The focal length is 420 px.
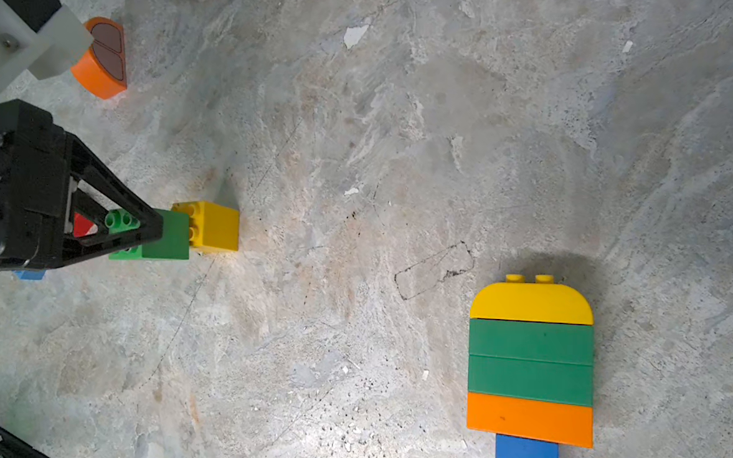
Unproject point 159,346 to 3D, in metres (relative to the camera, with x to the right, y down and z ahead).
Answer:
(-0.180, 0.096, 0.366)

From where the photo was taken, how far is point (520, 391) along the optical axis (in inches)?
8.64

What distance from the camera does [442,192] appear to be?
287 mm

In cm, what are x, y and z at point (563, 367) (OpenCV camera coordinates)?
(10.4, 6.8, 21.4)

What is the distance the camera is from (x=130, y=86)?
0.430 m

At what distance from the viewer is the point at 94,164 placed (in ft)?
0.781

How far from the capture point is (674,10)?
0.818 feet

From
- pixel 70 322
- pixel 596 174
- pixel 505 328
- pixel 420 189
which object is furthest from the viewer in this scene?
pixel 70 322

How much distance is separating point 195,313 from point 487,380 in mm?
248

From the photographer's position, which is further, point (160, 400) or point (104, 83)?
point (104, 83)

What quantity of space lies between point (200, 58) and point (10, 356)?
1.157 feet

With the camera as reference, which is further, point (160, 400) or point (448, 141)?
point (160, 400)

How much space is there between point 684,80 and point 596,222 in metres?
0.088

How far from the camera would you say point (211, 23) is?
0.397m

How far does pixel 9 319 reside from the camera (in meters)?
0.453

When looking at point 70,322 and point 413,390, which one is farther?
point 70,322

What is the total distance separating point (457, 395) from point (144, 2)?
44.8 cm

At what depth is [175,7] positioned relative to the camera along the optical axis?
1.375 feet

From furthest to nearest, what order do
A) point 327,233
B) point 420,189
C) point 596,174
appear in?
point 327,233 > point 420,189 > point 596,174

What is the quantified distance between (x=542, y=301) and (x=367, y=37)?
222mm

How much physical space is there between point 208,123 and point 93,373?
24.3 cm

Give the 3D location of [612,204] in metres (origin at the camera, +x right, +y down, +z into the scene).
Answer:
(0.145, -0.013, 0.245)

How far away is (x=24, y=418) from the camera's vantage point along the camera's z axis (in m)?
0.421
